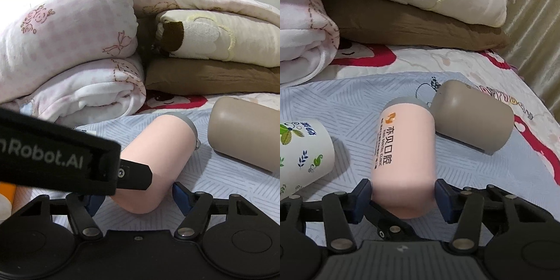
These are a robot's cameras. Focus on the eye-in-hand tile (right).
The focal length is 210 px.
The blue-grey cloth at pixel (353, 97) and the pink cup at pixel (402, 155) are 6 inches apart.
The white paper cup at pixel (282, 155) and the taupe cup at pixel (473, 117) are 9 inches apart.
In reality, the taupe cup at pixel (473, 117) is 3 inches wide.
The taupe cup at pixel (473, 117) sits 10 inches from the camera.
